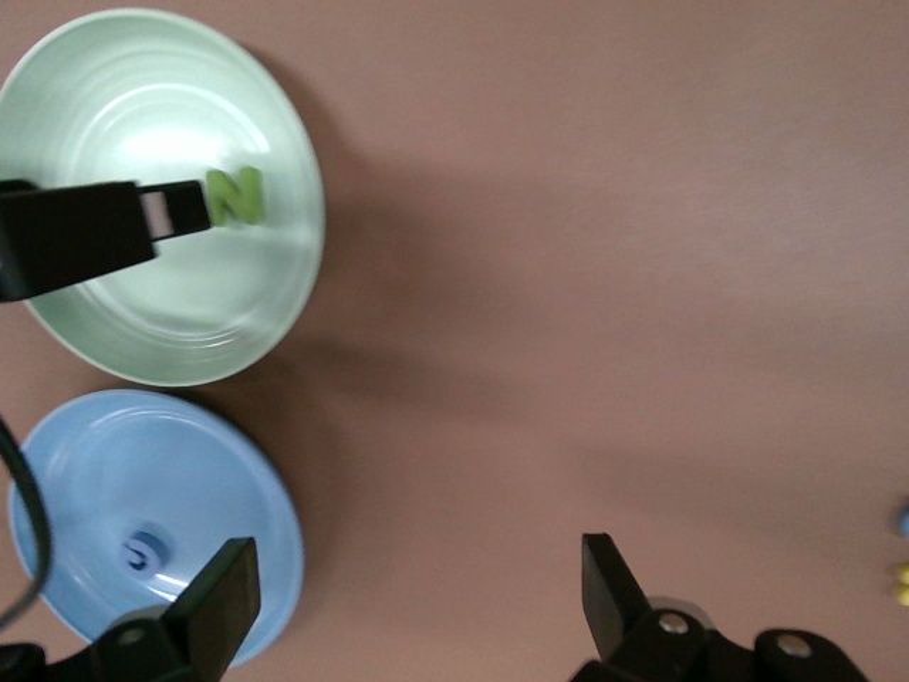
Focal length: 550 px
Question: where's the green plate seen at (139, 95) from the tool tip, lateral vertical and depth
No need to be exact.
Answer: Looks like 16 cm to the left, 18 cm up and 15 cm forward.

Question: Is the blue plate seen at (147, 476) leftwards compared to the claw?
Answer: yes

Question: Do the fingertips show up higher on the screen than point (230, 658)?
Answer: Yes.

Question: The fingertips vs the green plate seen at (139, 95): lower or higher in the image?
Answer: The fingertips are lower in the image.

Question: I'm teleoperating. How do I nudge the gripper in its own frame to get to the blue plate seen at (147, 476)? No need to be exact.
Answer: Measured from the fingertips in the tool frame, the blue plate seen at (147, 476) lies 19 cm to the left, 5 cm down and 19 cm forward.

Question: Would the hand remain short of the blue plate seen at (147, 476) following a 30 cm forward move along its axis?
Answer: no

